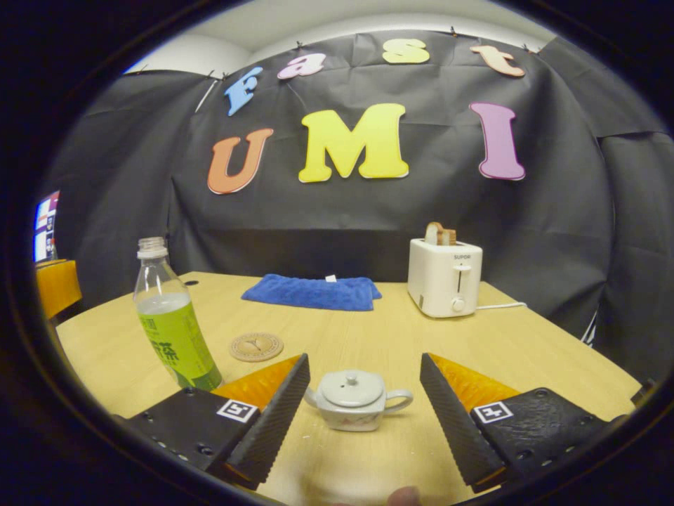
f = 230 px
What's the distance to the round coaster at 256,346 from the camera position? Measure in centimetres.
32.1cm
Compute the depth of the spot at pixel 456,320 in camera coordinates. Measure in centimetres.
40.7cm
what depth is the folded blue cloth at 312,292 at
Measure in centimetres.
57.7cm
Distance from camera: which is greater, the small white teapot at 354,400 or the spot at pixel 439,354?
the spot at pixel 439,354
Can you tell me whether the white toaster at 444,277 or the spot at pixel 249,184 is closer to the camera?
the white toaster at 444,277
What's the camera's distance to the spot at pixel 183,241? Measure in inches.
38.3in
